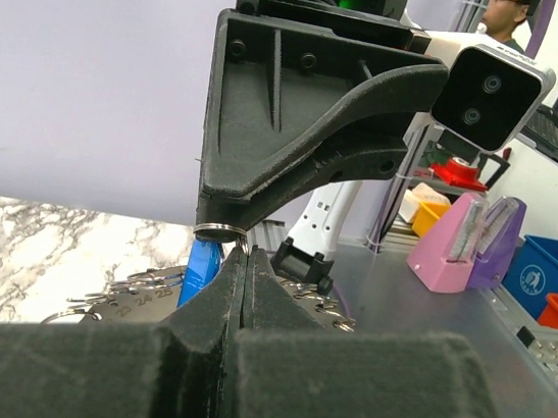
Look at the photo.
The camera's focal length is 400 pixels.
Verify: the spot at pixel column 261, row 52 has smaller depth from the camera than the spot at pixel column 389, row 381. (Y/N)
N
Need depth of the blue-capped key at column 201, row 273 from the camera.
13.3 cm
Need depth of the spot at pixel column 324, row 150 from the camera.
17.9 cm
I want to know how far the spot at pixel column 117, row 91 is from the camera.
70.8 cm
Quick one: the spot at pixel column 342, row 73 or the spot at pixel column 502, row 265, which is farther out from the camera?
the spot at pixel column 502, row 265
